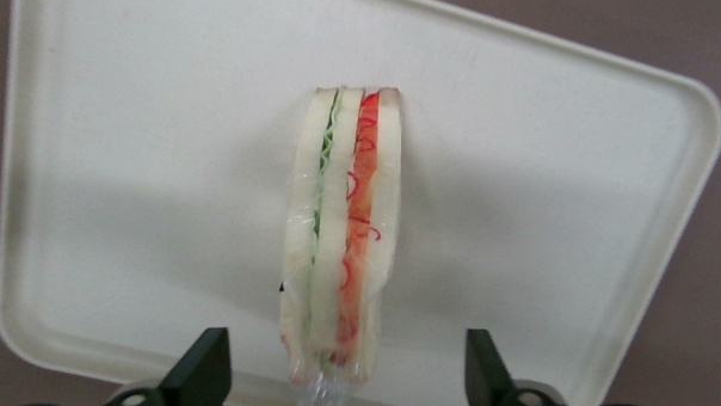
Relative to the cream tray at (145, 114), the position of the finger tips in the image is lower.
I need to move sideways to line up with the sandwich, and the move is 6 mm to the left.
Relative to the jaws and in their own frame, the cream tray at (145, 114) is 119 mm to the left, 79 mm up and 104 mm forward.
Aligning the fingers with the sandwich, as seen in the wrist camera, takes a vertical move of 27 mm up.
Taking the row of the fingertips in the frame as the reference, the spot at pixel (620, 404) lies below it.
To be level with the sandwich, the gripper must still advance 34 mm.
